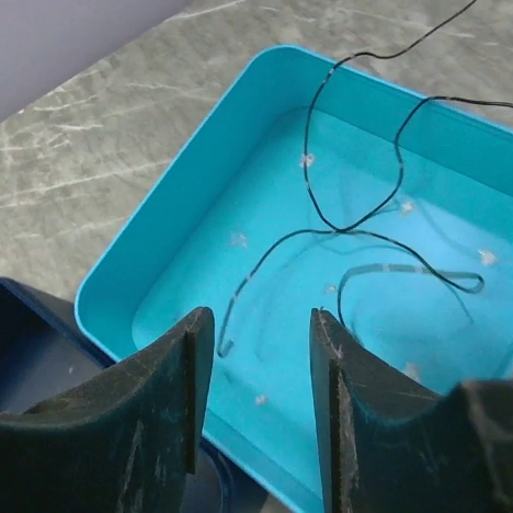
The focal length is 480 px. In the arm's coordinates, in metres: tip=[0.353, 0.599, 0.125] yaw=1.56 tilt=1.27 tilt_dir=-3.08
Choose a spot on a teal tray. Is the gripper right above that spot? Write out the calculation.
Teal tray: pixel (498, 211)
Where the gripper would land: (317, 374)
Error right in the picture ~ 0.101 m
Error up in the picture ~ 0.081 m
Picture right, in the arm's axes = (cos(yaw), sin(yaw)) = (cos(1.56), sin(1.56)) = (0.011, 1.000)
Picture up, in the arm's axes = (-sin(yaw), cos(yaw)) = (-1.000, 0.011)
Move = error right * picture right + error up * picture up = 0.101 * (0.011, 1.000) + 0.081 * (-1.000, 0.011) = (-0.080, 0.102) m
Target = tip + move = (0.353, 0.599) + (-0.080, 0.102) = (0.273, 0.701) m
Distance to move = sqrt((-0.080)**2 + 0.102**2) = 0.130 m
Lined up (within 0.02 m)? 0.130 >= 0.02, so no
